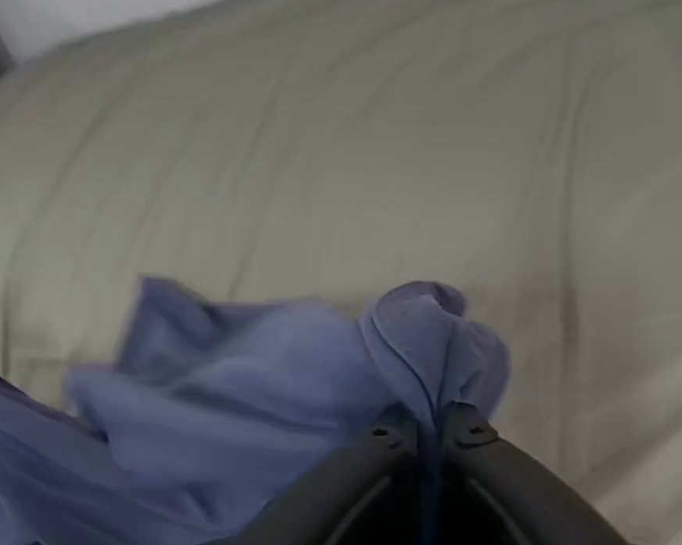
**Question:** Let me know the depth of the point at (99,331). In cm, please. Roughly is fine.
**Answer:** 39

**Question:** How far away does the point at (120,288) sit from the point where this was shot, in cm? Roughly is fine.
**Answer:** 42

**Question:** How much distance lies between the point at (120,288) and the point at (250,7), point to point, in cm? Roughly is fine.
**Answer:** 64

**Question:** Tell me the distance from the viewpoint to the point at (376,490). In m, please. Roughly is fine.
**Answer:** 0.08

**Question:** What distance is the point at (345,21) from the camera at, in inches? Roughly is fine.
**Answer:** 24

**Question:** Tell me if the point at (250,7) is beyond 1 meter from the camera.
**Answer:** no

